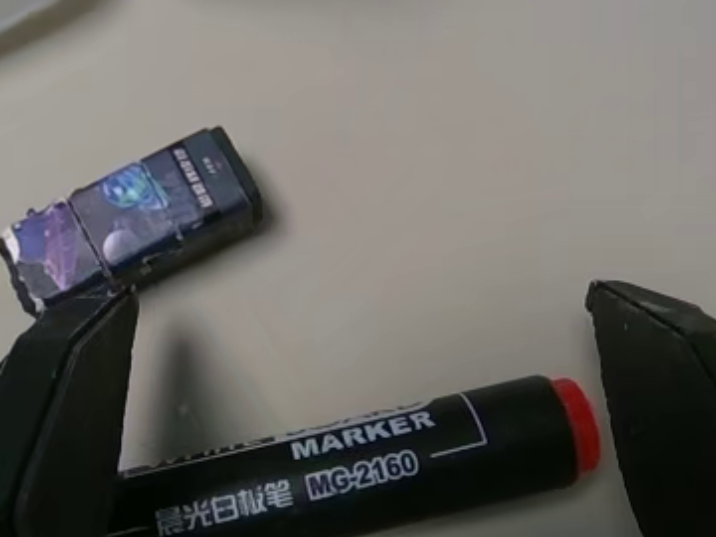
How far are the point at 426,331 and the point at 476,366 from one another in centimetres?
1.0

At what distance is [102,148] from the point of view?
13.6cm

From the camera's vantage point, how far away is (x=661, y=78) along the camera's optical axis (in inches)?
5.65

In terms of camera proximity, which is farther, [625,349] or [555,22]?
[555,22]

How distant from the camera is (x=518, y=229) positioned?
13.6cm

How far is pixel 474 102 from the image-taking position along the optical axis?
14.2 cm

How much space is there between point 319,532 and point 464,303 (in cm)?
4.4

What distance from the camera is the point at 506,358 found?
133 mm

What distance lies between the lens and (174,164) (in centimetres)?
12.8

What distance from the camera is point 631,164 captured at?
13.9cm

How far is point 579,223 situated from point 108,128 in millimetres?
84

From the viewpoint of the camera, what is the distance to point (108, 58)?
5.50 inches

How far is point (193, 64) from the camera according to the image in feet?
0.463

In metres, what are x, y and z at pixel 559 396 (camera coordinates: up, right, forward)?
(-0.020, 0.031, 0.125)

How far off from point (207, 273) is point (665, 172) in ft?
0.265

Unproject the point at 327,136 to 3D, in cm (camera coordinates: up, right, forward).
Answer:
(2.3, -0.6, 14.0)

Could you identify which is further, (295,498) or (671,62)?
(671,62)

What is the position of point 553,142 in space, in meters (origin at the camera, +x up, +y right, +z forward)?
(0.022, 0.034, 0.140)

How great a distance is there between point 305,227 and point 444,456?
0.045m

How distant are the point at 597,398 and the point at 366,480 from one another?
0.140 feet
